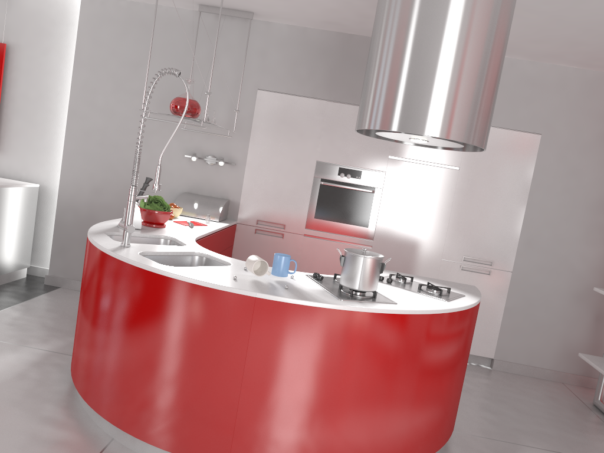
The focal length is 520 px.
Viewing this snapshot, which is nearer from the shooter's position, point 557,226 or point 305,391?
point 305,391

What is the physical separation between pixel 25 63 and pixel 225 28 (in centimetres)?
195

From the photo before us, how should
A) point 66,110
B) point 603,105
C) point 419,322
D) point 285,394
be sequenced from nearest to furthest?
1. point 285,394
2. point 419,322
3. point 603,105
4. point 66,110

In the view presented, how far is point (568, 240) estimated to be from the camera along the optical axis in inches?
172

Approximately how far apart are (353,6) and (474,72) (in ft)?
5.52

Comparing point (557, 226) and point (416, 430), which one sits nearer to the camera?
point (416, 430)

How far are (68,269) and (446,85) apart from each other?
3.85 m

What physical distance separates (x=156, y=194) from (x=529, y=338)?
3.48 m

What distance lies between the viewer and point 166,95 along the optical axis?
4.55 meters

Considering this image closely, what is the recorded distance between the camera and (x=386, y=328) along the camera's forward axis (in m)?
2.29

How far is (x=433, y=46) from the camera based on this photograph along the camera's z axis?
7.43 ft

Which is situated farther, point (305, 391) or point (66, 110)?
point (66, 110)

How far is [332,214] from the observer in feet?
14.8

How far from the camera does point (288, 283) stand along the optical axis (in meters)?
2.45

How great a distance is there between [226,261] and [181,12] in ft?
8.99

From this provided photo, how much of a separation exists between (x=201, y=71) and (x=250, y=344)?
3.02 meters

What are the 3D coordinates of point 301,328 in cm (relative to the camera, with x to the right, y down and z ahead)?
(0, 43, 219)

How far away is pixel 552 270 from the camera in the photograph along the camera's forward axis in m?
4.41

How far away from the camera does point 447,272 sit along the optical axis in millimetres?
4485

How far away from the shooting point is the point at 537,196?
4.37m

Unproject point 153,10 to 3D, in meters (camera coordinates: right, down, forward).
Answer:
(-1.28, -1.86, 4.49)

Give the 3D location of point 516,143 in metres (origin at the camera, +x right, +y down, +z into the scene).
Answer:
(1.78, -0.69, 4.34)

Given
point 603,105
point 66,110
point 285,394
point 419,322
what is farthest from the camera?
point 66,110
